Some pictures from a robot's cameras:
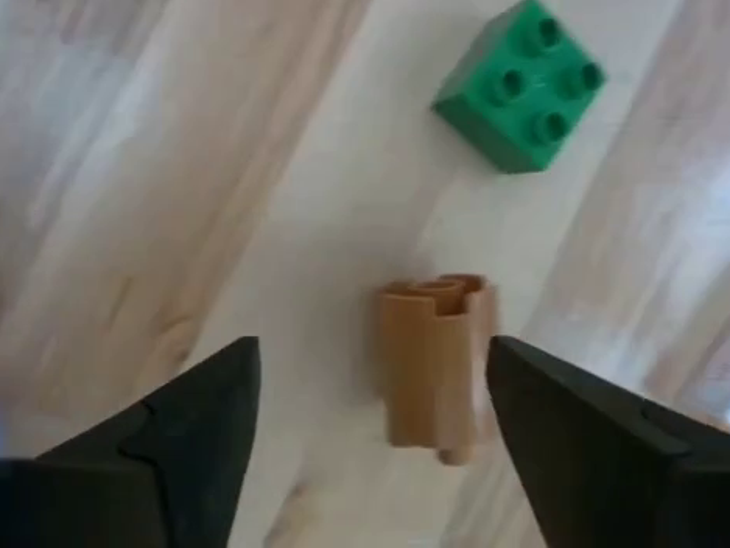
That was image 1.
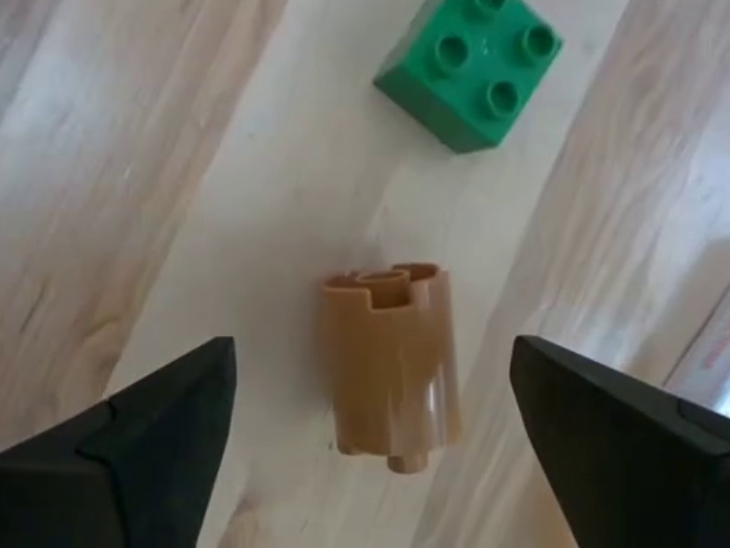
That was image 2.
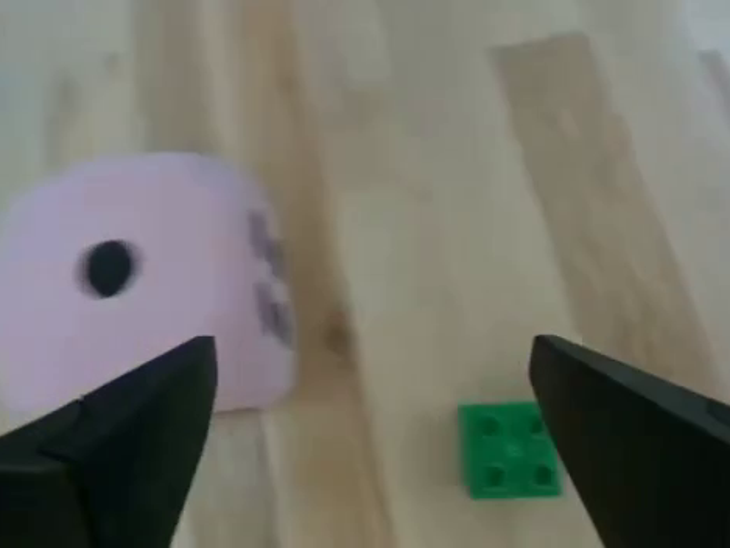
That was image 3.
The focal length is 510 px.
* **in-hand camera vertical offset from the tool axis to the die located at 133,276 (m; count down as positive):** -0.007
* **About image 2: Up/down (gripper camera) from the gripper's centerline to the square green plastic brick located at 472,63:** up
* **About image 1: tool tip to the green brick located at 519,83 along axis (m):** 0.038
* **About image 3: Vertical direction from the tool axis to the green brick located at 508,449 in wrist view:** down
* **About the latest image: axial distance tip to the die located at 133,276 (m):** 0.032
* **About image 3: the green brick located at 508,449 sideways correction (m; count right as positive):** 0.048
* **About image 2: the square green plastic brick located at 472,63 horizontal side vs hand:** right
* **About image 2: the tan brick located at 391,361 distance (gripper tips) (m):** 0.005
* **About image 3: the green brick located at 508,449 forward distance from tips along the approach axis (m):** 0.044
